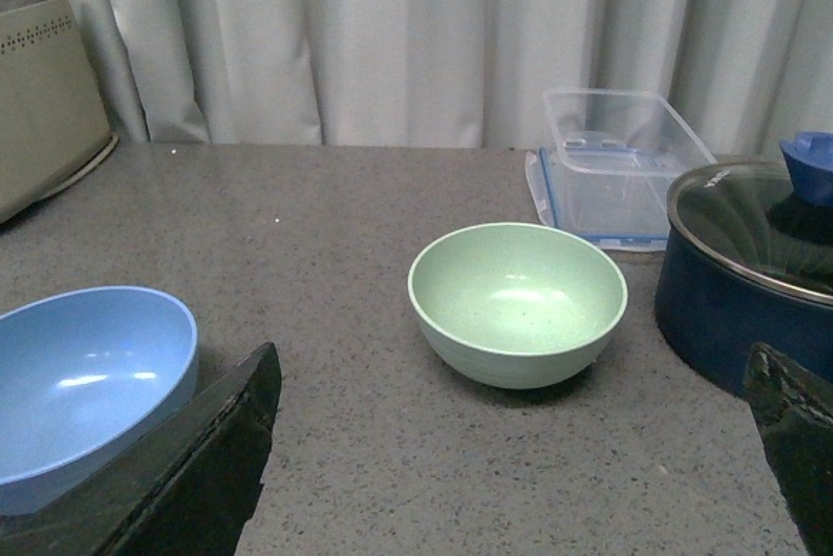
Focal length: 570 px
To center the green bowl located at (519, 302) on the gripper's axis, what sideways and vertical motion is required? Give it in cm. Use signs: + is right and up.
(3.8, -18.5)

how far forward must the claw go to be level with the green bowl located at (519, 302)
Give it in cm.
25.9

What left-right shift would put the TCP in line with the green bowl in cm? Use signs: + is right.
3.8

